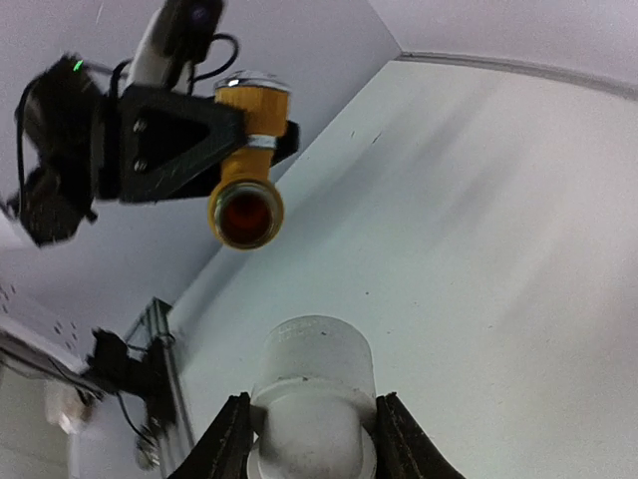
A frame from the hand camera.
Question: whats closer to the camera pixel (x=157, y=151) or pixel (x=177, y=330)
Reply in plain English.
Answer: I'd say pixel (x=157, y=151).

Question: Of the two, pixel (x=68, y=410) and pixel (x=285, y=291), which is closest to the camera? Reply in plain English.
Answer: It's pixel (x=285, y=291).

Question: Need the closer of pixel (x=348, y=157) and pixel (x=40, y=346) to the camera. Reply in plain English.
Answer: Looks like pixel (x=40, y=346).

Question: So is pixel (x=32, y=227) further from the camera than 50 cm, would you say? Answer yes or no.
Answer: no

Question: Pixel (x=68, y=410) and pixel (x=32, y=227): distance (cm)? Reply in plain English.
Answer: They're about 73.0 cm apart.

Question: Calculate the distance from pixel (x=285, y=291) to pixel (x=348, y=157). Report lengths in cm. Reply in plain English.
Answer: 23.8 cm or so.

